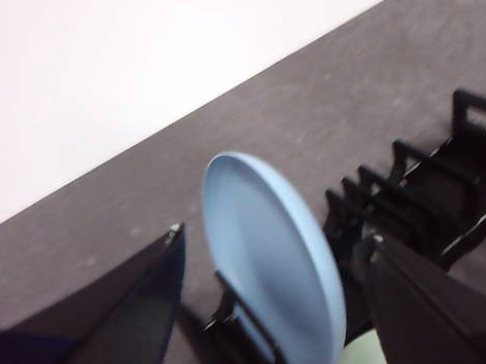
[INFO] alignment offset from the gripper axis to the blue plate seen at <271, 252>: 0 cm to the left, 17 cm down
[INFO] depth to the blue plate seen at <271, 252>: 42 cm
